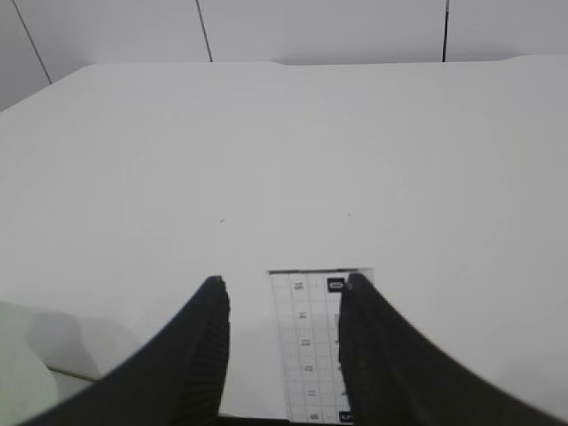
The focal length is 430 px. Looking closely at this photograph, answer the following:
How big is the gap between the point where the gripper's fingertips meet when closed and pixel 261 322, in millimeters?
198

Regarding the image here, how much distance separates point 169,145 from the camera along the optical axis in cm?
55.2

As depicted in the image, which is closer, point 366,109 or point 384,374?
point 384,374

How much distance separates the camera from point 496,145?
442 millimetres

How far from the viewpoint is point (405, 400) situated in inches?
2.55

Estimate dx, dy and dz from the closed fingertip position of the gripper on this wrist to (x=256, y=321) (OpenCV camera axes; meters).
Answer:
(-0.020, 0.064, 0.188)

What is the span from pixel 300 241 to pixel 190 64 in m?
0.555

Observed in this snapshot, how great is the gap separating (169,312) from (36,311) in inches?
4.42

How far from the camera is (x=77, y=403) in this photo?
65 millimetres

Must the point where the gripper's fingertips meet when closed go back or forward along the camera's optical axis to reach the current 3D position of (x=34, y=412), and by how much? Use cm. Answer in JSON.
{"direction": "forward", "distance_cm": 11.2}

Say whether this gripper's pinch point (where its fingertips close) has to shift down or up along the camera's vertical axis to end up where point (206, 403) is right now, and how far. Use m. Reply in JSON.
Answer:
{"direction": "down", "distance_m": 0.017}

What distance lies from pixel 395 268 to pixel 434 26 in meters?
0.437

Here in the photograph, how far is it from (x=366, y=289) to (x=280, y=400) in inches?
7.34

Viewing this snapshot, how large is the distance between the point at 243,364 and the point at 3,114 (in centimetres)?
68.1

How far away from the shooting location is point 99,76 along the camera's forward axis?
82.7 cm

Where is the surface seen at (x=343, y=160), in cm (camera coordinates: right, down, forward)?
(6.2, -3.8, 46.4)

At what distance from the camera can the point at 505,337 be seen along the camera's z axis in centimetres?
27.0

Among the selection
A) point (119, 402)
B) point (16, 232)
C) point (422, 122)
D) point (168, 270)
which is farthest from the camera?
point (422, 122)

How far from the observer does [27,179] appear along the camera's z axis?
1.749ft

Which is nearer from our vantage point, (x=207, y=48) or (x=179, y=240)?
(x=179, y=240)

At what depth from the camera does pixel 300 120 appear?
0.555 meters

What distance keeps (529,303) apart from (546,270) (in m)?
0.036

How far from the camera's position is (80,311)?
1.122 ft

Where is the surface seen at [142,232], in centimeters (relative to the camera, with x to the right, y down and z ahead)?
(-13.5, 3.5, 41.3)

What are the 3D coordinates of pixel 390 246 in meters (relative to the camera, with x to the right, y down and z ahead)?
(0.085, 0.040, 0.349)

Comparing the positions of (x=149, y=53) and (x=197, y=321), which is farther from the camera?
(x=149, y=53)

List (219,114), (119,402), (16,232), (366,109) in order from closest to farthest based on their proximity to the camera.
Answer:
(119,402), (16,232), (366,109), (219,114)
